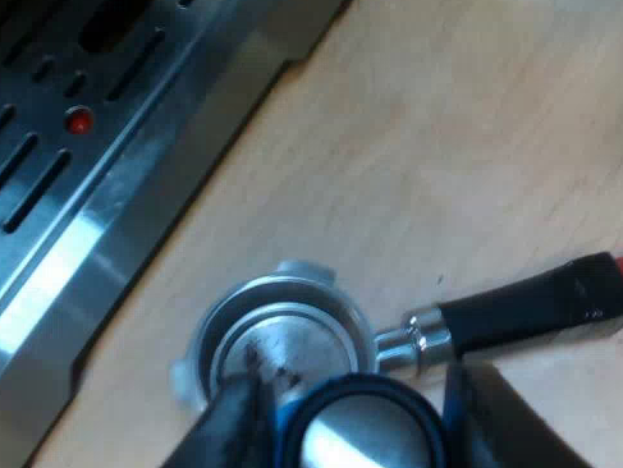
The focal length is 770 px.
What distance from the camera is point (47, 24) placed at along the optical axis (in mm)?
317

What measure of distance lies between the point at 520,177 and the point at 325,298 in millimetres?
122

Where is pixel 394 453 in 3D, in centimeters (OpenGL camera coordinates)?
(1.1, -3.0, -10.3)

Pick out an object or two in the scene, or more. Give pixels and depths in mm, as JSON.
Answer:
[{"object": "espresso machine", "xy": [35, 186], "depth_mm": 287}, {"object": "blue tamper", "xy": [361, 466], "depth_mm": 103}]

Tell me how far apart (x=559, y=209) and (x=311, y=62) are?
0.133 metres

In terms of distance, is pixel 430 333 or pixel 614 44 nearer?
pixel 430 333

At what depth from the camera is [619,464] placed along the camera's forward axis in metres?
0.277

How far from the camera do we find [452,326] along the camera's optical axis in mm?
268

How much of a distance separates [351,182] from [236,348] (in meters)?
0.107

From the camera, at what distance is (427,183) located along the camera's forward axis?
33.3cm

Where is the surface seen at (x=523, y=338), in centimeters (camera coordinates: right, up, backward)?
(7.6, -3.7, -27.3)

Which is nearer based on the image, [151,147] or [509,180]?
[151,147]

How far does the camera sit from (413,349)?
0.268m

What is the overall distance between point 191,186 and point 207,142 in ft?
0.061

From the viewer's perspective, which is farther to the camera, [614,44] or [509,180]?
[614,44]

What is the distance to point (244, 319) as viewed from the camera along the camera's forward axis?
26.0 centimetres

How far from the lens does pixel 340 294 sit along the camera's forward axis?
251 mm

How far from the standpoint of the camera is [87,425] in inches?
12.02
